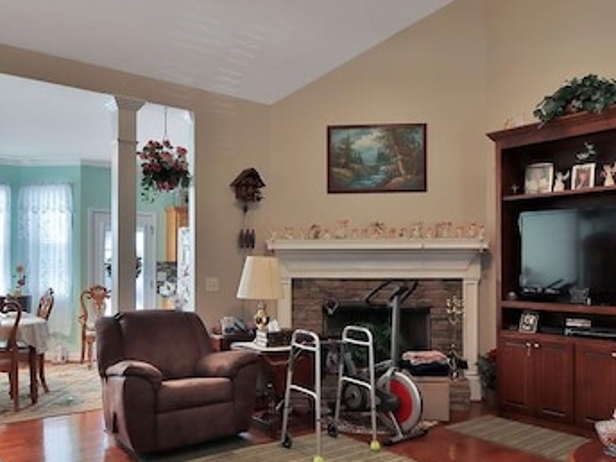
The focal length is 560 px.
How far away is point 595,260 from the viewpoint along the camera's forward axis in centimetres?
430

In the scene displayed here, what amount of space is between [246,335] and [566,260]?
2.85 metres

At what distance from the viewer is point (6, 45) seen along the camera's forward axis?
4516 mm

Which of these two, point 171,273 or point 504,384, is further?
point 171,273

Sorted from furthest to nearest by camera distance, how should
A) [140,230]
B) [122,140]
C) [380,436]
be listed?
[140,230]
[122,140]
[380,436]

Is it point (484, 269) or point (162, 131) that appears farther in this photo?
point (162, 131)

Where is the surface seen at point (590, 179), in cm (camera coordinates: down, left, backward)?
(-41, -229, -443)

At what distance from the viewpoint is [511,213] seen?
5.06 metres

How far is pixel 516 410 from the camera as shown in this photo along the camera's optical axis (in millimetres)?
4597

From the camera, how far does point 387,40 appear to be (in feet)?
19.0

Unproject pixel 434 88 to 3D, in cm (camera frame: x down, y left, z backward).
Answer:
(-143, -129, -568)

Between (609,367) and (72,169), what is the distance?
7126 millimetres

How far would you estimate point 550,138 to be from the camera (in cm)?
455

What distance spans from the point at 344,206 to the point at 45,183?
15.1 feet

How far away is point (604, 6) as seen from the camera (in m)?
4.65

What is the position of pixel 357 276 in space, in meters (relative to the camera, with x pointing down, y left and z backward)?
(0.46, -0.50, -5.52)

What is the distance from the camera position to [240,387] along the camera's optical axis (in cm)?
402

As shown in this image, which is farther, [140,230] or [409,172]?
[140,230]

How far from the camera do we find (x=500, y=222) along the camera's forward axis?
4.93 m

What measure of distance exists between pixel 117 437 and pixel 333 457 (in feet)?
5.11

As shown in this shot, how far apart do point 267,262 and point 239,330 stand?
109 centimetres

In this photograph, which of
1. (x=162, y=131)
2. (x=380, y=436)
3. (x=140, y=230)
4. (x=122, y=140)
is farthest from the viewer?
(x=140, y=230)

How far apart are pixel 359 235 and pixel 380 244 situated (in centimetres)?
28
